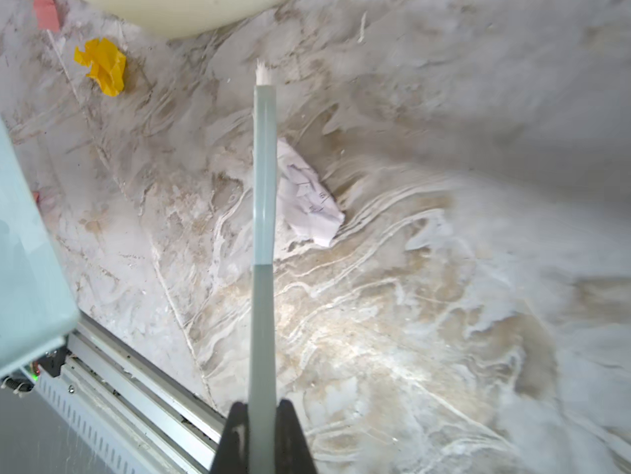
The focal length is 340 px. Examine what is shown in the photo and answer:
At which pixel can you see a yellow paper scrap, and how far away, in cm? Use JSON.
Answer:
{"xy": [103, 66], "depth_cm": 30.7}

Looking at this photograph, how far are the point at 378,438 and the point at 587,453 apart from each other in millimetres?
109

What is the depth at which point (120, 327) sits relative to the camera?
1.110 feet

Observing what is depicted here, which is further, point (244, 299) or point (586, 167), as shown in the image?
point (244, 299)

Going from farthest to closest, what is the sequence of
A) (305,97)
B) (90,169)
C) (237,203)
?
(90,169), (237,203), (305,97)

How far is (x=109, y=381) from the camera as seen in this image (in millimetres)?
351

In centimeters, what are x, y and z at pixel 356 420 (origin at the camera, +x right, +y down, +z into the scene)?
(2.7, 12.1, 25.0)

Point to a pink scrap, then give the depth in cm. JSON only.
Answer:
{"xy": [43, 8], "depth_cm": 34.5}

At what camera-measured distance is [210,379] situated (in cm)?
29.7

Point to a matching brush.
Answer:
(265, 191)

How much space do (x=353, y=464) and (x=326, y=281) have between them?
12.4cm

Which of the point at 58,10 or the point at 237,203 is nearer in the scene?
the point at 237,203

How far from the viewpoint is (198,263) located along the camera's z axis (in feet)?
0.963

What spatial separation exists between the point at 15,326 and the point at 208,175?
178 millimetres

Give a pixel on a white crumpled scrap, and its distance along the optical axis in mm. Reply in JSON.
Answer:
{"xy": [307, 201], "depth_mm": 252}

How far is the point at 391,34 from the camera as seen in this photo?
0.735 feet

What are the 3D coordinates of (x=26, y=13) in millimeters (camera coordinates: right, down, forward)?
(-373, -271, 371)

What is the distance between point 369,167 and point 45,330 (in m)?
0.201

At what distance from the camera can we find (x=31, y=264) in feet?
0.401

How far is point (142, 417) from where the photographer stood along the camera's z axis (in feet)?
1.108

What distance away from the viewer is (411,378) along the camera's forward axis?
23.5 cm
